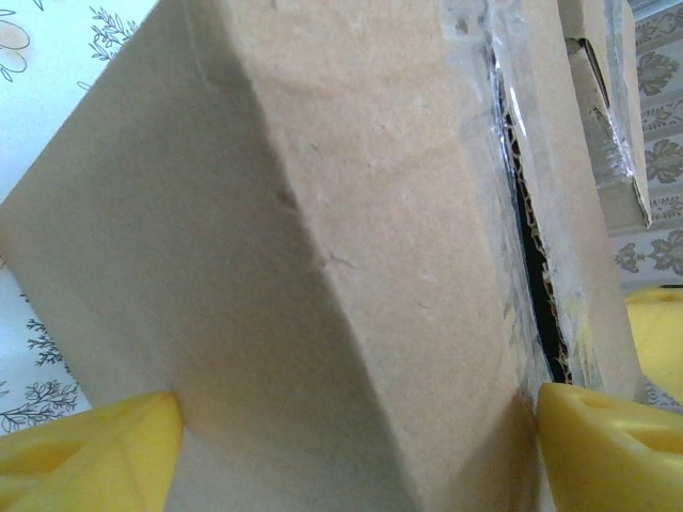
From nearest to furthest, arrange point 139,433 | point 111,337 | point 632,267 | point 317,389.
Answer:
1. point 317,389
2. point 139,433
3. point 111,337
4. point 632,267

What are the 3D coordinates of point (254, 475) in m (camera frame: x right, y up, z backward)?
(-0.018, -0.045, -0.084)

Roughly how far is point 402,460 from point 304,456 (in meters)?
0.021

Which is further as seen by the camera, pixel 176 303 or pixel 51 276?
pixel 51 276

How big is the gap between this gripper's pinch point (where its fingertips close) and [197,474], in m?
0.046

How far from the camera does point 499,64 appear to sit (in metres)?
0.086

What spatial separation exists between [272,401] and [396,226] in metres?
0.035

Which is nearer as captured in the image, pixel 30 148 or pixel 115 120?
pixel 115 120

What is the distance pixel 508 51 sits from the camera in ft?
0.296

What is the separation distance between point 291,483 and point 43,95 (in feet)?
0.592

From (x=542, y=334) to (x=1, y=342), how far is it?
177 millimetres

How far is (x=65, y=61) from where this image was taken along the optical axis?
0.573 feet

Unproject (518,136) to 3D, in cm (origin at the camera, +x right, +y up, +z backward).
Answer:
(3.7, 2.6, -8.9)

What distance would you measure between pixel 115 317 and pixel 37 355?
8.8 cm

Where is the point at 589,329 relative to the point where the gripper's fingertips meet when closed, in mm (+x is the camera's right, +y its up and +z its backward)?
(64, 15, -16)

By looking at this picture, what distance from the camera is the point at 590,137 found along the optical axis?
21.4cm

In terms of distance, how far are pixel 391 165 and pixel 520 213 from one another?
1.76 inches

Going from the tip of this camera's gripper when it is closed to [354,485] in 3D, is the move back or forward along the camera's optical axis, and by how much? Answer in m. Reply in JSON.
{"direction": "back", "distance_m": 0.031}

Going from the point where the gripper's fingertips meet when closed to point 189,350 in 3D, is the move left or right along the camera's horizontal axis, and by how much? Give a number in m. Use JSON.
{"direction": "left", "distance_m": 0.031}

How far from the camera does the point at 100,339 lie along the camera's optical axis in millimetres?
111

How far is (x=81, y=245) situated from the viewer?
92mm

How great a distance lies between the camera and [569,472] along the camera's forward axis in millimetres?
78

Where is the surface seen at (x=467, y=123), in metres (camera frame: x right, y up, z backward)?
(0.022, 0.024, -0.073)

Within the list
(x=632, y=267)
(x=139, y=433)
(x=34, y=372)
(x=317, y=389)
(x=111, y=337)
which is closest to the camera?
(x=317, y=389)

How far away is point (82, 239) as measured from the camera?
9.0cm

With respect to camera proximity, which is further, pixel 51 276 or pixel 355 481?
pixel 51 276

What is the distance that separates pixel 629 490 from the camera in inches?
2.44
